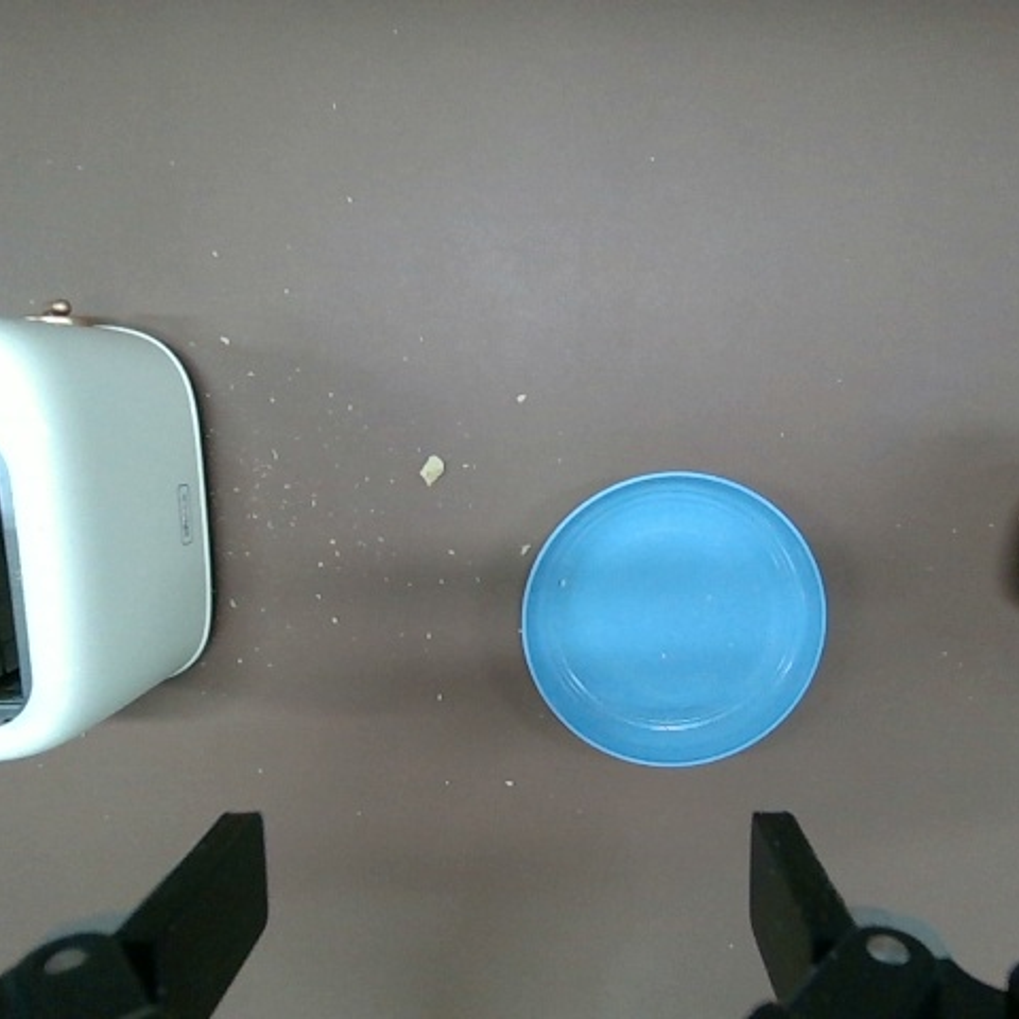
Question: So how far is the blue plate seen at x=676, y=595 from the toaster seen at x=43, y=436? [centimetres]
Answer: 37.4

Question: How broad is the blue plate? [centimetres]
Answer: 19.8

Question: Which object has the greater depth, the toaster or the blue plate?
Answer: blue plate

